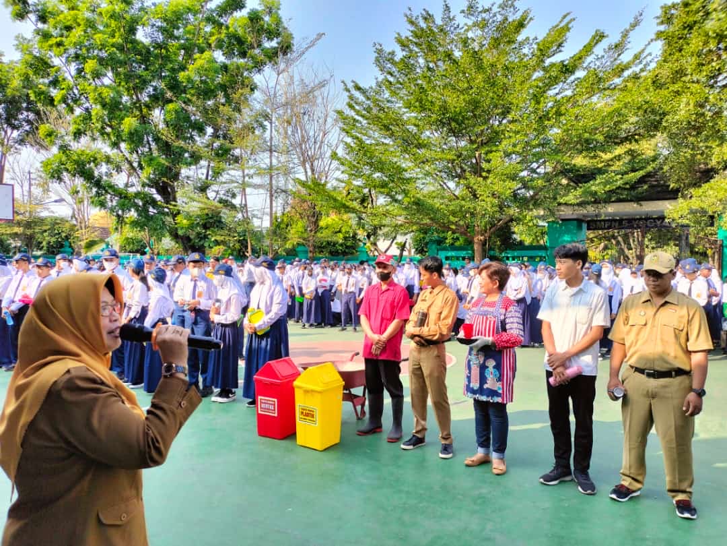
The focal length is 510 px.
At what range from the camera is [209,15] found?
26.1 m

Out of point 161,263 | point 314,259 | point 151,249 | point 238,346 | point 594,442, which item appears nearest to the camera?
point 594,442

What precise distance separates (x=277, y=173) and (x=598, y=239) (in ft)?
52.0

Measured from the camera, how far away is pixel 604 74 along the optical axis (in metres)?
19.2

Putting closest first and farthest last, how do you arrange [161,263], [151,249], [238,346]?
[238,346]
[161,263]
[151,249]

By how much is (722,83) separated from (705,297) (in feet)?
17.1

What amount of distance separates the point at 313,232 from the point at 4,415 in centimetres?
2320

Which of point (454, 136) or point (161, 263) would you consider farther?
point (454, 136)

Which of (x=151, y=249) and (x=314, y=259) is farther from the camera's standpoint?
(x=151, y=249)

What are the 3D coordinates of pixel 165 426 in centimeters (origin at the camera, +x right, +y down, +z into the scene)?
(-64, 50, 167)

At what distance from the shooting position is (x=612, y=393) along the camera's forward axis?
13.0ft

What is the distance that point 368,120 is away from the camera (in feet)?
69.3

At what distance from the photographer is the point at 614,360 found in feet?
13.4

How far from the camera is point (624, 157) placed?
19734 mm

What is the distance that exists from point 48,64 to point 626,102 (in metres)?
26.6

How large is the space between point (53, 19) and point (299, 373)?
2788 cm

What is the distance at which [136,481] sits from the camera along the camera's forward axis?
5.93 ft

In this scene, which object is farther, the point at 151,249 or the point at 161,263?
the point at 151,249

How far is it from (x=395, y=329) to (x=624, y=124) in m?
17.1

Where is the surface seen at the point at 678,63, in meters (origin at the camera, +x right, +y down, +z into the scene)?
(7.30, -4.84, 11.86)

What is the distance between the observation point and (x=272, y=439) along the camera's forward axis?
215 inches

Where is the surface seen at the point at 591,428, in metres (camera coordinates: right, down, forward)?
(1.89, 1.29, 4.25)

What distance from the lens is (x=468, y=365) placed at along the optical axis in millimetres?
4637
